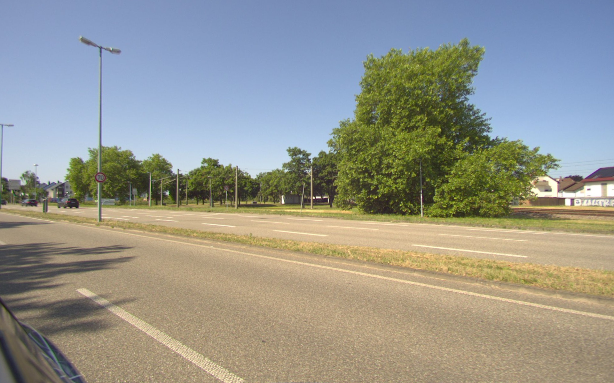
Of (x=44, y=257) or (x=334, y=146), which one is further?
(x=334, y=146)

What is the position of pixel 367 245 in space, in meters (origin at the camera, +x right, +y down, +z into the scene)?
(2.18, 1.78, 10.63)

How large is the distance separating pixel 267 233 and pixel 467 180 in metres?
17.2

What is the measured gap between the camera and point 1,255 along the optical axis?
8.41 meters

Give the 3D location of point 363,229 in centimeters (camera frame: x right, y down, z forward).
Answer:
(316, 197, 1644)

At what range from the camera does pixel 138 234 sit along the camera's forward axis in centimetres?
1281

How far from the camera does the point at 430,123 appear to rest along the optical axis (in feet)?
96.5

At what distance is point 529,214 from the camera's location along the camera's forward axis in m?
40.8

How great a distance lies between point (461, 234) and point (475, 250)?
495 centimetres

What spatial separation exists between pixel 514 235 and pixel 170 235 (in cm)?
1413

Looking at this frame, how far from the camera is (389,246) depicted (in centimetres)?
1034

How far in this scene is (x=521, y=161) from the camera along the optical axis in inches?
1203

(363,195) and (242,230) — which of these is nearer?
(242,230)

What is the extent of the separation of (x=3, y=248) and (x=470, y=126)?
3218 cm

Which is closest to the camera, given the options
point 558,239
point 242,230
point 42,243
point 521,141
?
point 42,243

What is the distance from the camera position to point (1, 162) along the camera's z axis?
127 feet

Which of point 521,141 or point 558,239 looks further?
point 521,141

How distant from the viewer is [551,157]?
92.0 feet

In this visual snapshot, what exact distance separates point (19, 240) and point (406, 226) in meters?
18.0

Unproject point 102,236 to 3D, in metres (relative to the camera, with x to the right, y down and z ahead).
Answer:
(-7.68, 1.74, 12.27)

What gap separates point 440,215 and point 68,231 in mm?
23327

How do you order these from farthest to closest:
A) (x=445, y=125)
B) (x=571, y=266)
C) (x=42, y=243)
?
1. (x=445, y=125)
2. (x=42, y=243)
3. (x=571, y=266)

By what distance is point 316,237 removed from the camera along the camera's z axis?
13.0 meters
